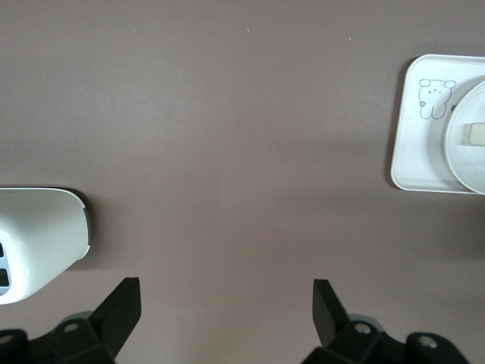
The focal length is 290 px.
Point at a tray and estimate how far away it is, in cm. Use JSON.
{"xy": [424, 144], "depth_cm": 49.6}
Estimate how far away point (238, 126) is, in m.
0.493
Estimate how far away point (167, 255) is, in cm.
54.1
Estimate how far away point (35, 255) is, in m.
0.386
